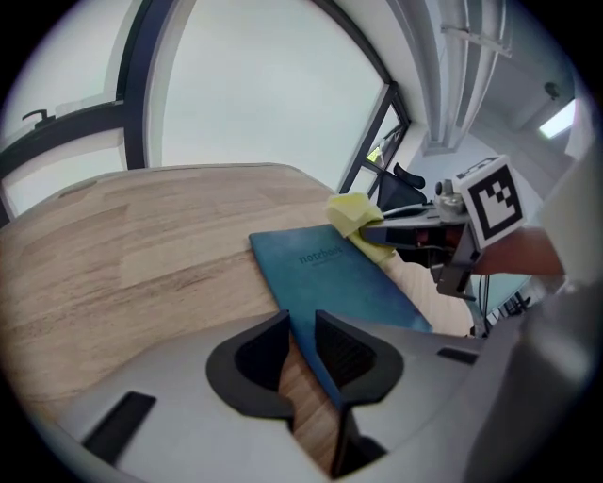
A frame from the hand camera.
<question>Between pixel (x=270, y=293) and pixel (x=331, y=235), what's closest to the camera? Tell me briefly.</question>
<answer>Depth-wise, of pixel (x=270, y=293) and pixel (x=331, y=235), the nearer is pixel (x=270, y=293).</answer>
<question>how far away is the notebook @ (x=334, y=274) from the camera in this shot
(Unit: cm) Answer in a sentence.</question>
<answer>The distance from the camera to the notebook @ (x=334, y=274) is 15.5 cm.</answer>
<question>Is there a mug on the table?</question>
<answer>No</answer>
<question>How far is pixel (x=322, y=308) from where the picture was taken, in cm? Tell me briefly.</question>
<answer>Looking through the camera, pixel (x=322, y=308) is about 12.8 cm away.</answer>
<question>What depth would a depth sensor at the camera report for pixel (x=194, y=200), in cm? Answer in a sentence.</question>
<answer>In this image, the depth of pixel (x=194, y=200) is roughly 18.8 cm.</answer>
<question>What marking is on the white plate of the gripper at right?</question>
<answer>A black-and-white square marker</answer>
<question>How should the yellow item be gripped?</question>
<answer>Pinch it gently; it's soft</answer>
